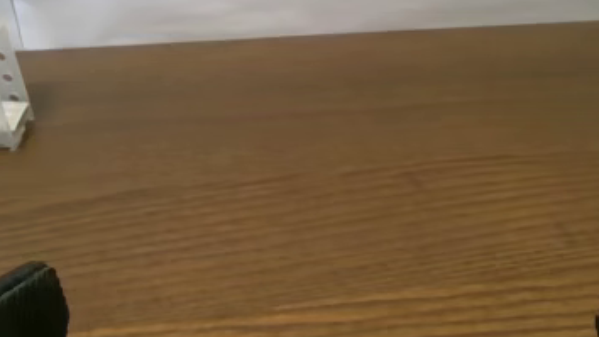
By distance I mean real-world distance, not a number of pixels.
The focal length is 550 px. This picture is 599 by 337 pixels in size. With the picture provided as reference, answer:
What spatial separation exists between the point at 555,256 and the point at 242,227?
0.203 meters

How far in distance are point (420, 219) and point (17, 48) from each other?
47.7 centimetres

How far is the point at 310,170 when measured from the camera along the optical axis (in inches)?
16.74

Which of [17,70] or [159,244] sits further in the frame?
[17,70]

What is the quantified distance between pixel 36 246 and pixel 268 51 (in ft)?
1.051

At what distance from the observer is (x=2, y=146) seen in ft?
1.487

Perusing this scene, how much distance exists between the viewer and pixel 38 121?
0.489 m

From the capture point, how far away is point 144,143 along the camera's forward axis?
460 millimetres

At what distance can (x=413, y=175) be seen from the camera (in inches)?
16.41

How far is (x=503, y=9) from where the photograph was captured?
642 mm

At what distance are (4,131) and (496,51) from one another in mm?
486

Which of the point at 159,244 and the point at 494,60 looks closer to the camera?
the point at 159,244

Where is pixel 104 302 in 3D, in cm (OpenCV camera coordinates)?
(-11.0, 7.5, 32.7)

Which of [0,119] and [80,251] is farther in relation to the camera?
[0,119]

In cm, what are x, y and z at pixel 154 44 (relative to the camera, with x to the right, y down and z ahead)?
(-16.0, -13.8, 61.6)

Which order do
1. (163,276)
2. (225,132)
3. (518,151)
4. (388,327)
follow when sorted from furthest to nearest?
(225,132) → (518,151) → (163,276) → (388,327)

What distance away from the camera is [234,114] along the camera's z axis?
492mm

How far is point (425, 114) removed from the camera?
0.488 metres

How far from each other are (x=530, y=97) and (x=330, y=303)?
313 mm

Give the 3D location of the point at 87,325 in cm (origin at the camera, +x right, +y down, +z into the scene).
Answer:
(-11.4, 8.5, 31.3)

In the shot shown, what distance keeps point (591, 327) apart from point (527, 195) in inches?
4.58

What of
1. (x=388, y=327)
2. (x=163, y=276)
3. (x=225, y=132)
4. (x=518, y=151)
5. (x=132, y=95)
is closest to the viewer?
(x=388, y=327)

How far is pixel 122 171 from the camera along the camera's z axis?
428 mm
